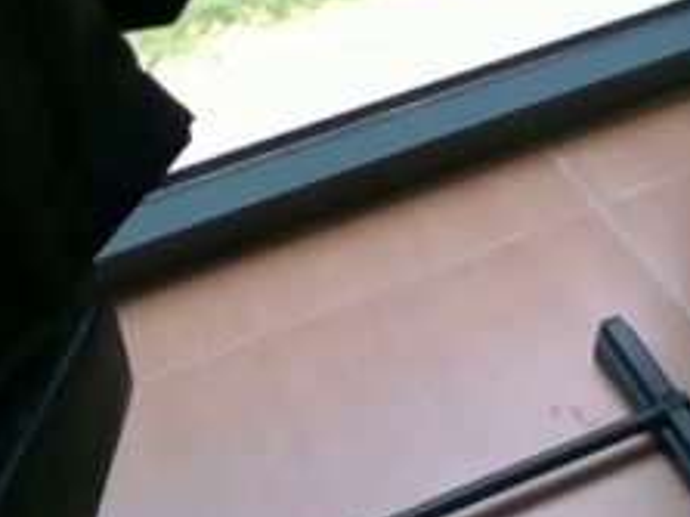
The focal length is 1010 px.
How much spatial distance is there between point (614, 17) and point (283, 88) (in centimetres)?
42.2

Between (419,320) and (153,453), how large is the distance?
0.30m

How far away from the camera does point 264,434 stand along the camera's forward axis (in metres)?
0.98

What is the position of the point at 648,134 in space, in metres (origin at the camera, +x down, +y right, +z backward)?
(-0.149, 0.368, -1.212)

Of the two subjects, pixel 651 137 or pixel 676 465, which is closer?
pixel 676 465

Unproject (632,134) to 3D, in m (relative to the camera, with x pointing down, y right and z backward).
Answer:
(-0.150, 0.350, -1.216)

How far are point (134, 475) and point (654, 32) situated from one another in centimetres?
80.9

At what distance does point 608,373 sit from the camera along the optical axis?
0.96 m

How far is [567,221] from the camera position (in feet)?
3.68

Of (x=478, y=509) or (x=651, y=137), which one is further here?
(x=651, y=137)

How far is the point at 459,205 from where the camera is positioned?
117.3 cm

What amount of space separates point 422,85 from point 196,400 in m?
0.47

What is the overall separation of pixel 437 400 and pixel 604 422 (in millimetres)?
163

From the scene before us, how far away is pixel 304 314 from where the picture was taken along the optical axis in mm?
1085

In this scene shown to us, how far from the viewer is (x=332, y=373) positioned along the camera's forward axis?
40.11 inches

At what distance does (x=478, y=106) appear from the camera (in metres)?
1.19

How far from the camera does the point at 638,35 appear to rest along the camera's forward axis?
1.24 metres

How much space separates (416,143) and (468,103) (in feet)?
0.29

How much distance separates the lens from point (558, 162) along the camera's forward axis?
3.937ft

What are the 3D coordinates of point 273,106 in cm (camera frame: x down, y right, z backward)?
(-17.3, -8.0, -120.0)
